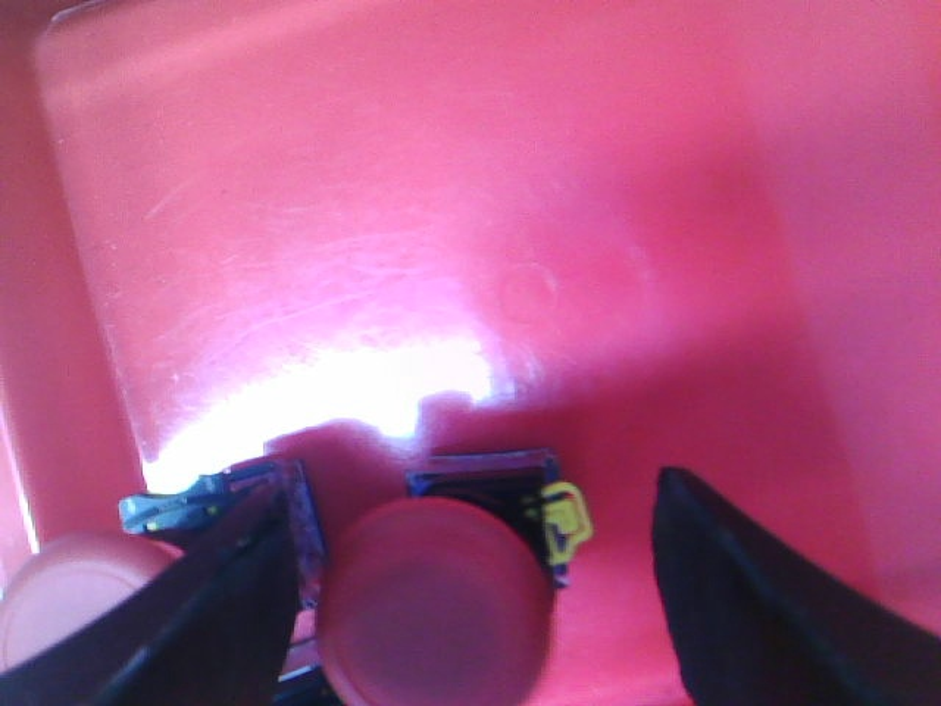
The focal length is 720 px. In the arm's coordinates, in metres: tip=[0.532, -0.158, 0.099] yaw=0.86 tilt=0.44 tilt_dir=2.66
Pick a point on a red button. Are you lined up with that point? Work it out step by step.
Red button: at (433, 600)
Spot straight below the gripper: (484, 534)
Offset right in the image ≈ -0.007 m
Offset up in the image ≈ -0.009 m
Image right, in the arm's axes = (cos(yaw), sin(yaw)) = (cos(0.86), sin(0.86)) = (0.652, 0.758)
Image up, in the arm's axes = (-sin(yaw), cos(yaw)) = (-0.758, 0.652)
Move = offset right × image right + offset up × image up = -0.007 × (0.652, 0.758) + (-0.009) × (-0.758, 0.652) = (0.002, -0.011) m
New position = tip + move = (0.532, -0.158) + (0.002, -0.011) = (0.534, -0.169) m
Length of the move = √(0.002² + (-0.011)²) = 0.011 m
Lined up (within 0.02 m)? 0.011 < 0.02, so yes
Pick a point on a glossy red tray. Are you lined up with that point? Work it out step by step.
Glossy red tray: at (443, 222)
Spot straight below the gripper: (484, 534)
Offset right in the image ≈ -0.016 m
Offset up in the image ≈ 0.066 m
Image right, in the arm's axes = (cos(yaw), sin(yaw)) = (cos(0.86), sin(0.86)) = (0.652, 0.758)
Image up, in the arm's axes = (-sin(yaw), cos(yaw)) = (-0.758, 0.652)
Move = offset right × image right + offset up × image up = -0.016 × (0.652, 0.758) + 0.066 × (-0.758, 0.652) = (-0.060, 0.031) m
New position = tip + move = (0.532, -0.158) + (-0.060, 0.031) = (0.472, -0.127) m
Length of the move = √((-0.060)² + 0.031²) = 0.068 m
Lined up (within 0.02 m)? 0.068 ≥ 0.02, so no
